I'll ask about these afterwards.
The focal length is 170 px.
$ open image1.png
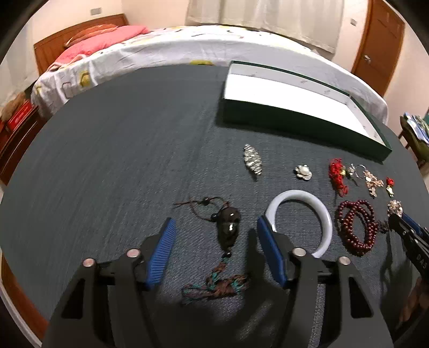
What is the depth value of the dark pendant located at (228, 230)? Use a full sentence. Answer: Seen from the camera, the dark pendant located at (228, 230) lies at a depth of 11.6 cm.
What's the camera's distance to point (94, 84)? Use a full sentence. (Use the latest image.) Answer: Relative to the camera, point (94, 84) sits at a depth of 48.2 cm.
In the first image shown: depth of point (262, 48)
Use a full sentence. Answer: Point (262, 48) lies at roughly 39.1 cm from the camera.
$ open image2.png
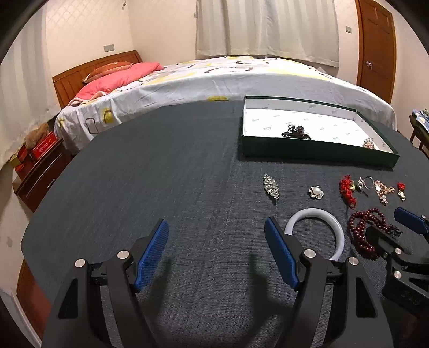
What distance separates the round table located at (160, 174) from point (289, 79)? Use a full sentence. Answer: The distance from the round table located at (160, 174) to point (289, 79) is 52.7 cm.
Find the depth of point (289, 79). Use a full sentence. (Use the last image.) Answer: The z-distance from the camera to point (289, 79) is 45.4 cm.
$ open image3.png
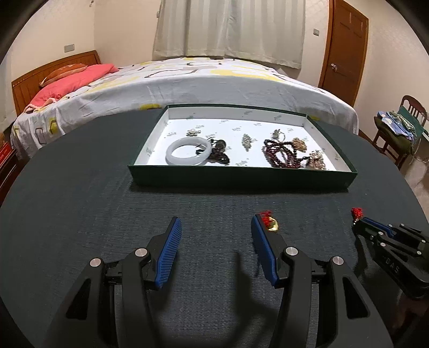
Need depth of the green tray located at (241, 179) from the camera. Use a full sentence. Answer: The distance from the camera to the green tray located at (241, 179) comes out to 18.9 cm.
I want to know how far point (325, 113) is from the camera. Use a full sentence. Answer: Point (325, 113) lies at roughly 48.9 cm from the camera.
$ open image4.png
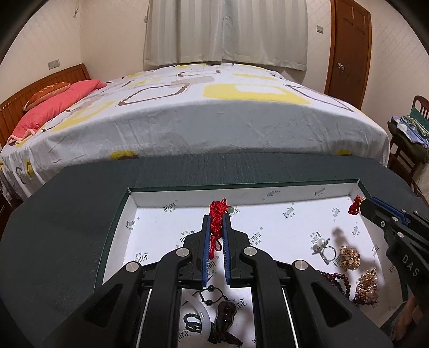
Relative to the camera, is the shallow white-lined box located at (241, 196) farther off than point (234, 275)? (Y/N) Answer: Y
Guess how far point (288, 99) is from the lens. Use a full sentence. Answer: The depth of point (288, 99) is 32.3 cm.
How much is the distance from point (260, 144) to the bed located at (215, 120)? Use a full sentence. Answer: The distance separating point (260, 144) and the bed located at (215, 120) is roughly 10.8 cm.
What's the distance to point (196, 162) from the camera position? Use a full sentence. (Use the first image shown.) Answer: The depth of point (196, 162) is 16.8 cm.
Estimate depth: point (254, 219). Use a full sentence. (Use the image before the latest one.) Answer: The distance between the lens and point (254, 219) is 11.3 cm.
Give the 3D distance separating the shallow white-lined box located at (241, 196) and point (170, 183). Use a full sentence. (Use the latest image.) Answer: The estimated distance from point (170, 183) to the shallow white-lined box located at (241, 196) is 12.5 cm.
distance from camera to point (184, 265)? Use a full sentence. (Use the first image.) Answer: In camera coordinates, point (184, 265) has a depth of 11.0 cm.
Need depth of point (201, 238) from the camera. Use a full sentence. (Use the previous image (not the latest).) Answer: Point (201, 238) lies at roughly 15.6 cm from the camera.
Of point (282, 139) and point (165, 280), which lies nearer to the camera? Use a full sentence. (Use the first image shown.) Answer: Comparing point (282, 139) with point (165, 280), the nearer to the camera is point (165, 280).
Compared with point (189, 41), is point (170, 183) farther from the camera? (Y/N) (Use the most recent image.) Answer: N
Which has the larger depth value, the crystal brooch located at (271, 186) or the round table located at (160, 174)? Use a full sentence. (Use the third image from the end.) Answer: When the crystal brooch located at (271, 186) and the round table located at (160, 174) are compared by camera distance, the farther is the round table.
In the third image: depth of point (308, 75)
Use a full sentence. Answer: The camera sees point (308, 75) at a depth of 153.7 cm.
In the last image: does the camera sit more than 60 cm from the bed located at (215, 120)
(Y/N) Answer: N
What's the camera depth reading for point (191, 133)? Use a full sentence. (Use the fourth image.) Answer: The photo places point (191, 133) at a depth of 32.6 cm.
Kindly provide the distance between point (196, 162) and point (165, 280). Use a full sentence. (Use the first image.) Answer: The distance from point (196, 162) to point (165, 280) is 11.5 cm.
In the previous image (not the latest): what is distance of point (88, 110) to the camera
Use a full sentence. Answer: Along the camera's viewing axis, point (88, 110) is 45.6 cm out.
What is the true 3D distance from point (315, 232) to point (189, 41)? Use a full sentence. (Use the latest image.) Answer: Point (189, 41) lies at a distance from point (315, 232) of about 170.1 cm.
